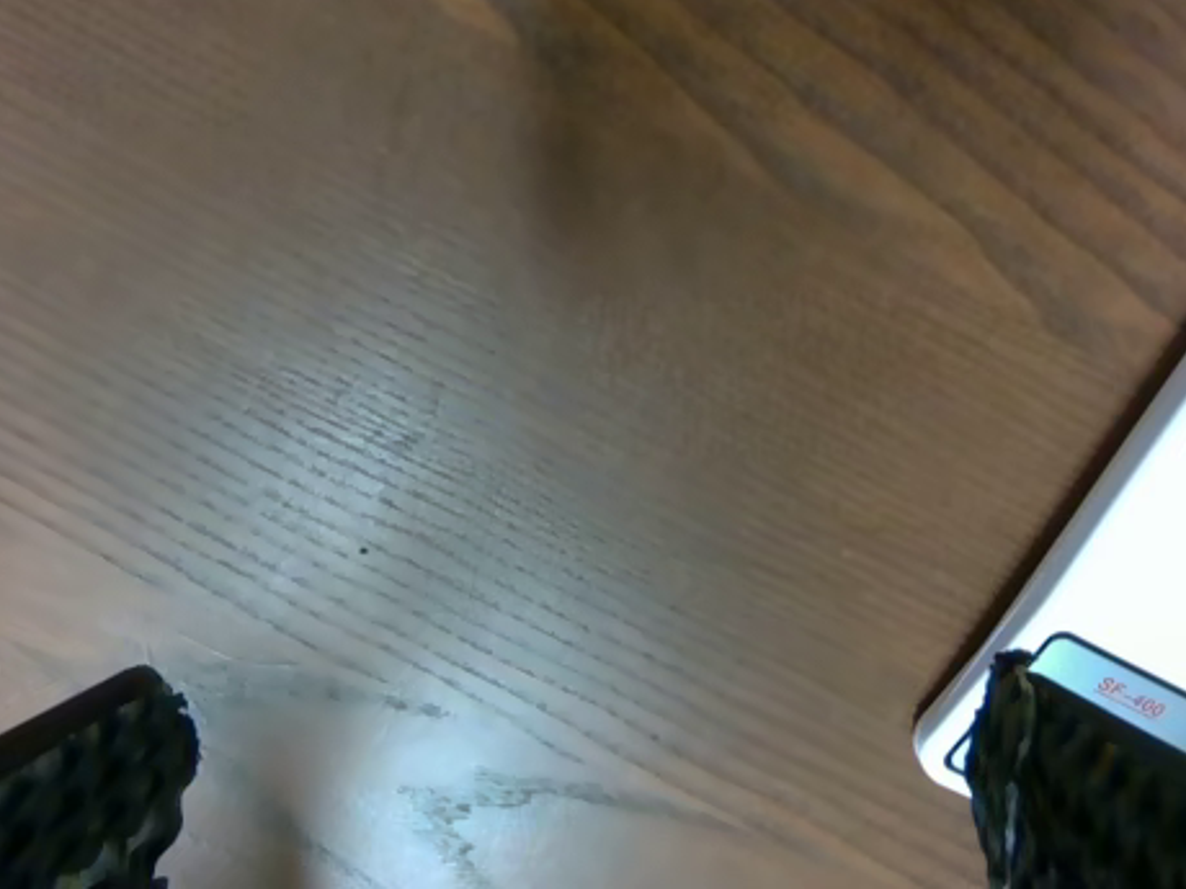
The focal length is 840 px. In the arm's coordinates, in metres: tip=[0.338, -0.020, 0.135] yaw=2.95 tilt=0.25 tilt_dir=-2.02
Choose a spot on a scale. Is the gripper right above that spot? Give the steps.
Scale: at (1171, 617)
Where the gripper would land: (547, 437)
Gap right in the image ≈ 0.173 m
Gap up in the image ≈ -0.045 m
Image right, in the arm's axes = (cos(yaw), sin(yaw)) = (cos(2.95), sin(2.95)) = (-0.982, 0.190)
Image up, in the arm's axes = (-sin(yaw), cos(yaw)) = (-0.190, -0.982)
Move = gap right * image right + gap up * image up = 0.173 * (-0.982, 0.190) + (-0.045) * (-0.190, -0.982) = (-0.161, 0.077) m
Goal = tip + move = (0.338, -0.020) + (-0.161, 0.077) = (0.177, 0.057) m
Length of the move = sqrt((-0.161)^2 + 0.077^2) = 0.178 m
Lined up (within 0.02 m)? 0.178 >= 0.02, so no
